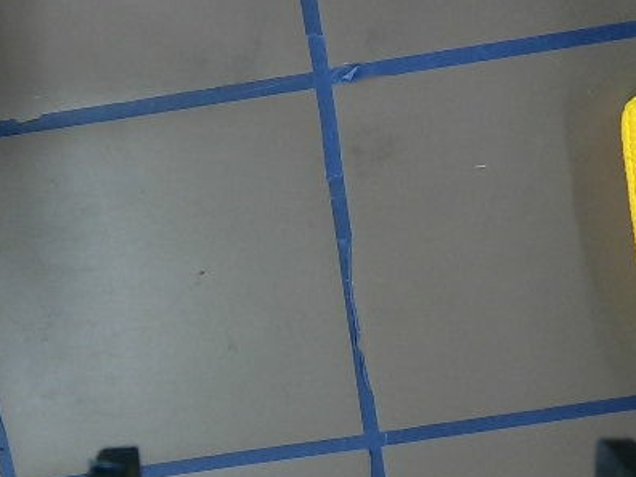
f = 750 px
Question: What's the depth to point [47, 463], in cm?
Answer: 50.4

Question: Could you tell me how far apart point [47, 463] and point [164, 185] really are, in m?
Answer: 0.205

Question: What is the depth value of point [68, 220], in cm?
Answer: 46.8

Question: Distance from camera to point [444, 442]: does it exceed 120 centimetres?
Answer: no

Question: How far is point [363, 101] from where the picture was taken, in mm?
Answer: 454

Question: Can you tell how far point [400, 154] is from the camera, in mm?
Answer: 461

